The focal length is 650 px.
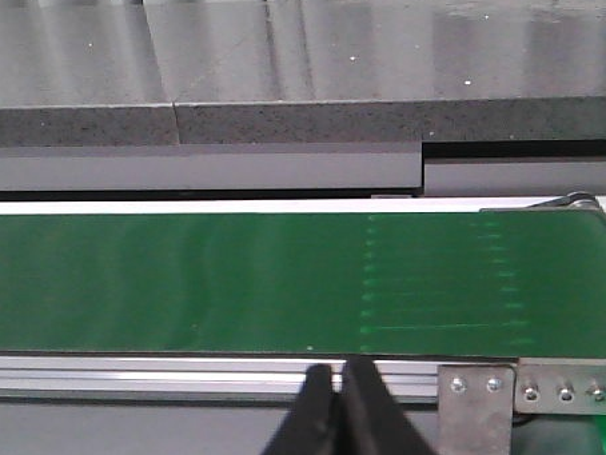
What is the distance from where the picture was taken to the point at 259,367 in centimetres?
31.6

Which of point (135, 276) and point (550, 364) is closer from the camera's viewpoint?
point (550, 364)

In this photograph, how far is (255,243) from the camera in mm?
413

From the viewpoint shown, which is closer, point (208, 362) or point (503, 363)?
point (503, 363)

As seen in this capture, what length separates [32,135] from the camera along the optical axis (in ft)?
2.071

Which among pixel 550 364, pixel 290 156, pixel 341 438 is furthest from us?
pixel 290 156

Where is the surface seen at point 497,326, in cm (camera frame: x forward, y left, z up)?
(31.3, -9.5, -4.8)

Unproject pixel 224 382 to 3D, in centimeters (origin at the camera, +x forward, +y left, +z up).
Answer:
(32.3, 3.8, -7.6)

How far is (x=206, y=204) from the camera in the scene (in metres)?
0.644

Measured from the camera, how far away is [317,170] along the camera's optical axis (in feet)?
2.041

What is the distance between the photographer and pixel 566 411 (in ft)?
0.949

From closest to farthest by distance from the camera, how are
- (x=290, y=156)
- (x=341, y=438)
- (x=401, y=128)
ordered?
1. (x=341, y=438)
2. (x=401, y=128)
3. (x=290, y=156)

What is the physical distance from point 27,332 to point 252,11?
780mm

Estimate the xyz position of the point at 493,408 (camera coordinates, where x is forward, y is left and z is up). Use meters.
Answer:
(0.300, -0.089, -0.085)

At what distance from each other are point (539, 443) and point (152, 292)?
22.5 cm

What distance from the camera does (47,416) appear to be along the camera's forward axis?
403 mm

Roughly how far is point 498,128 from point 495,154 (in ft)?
0.121

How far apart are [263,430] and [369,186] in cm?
30.5

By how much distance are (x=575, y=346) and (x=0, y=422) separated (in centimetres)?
32.9

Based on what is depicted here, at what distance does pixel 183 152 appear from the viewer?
63.4 centimetres

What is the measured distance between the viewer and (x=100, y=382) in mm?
338

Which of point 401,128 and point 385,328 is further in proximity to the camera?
point 401,128

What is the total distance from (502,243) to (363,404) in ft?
1.018
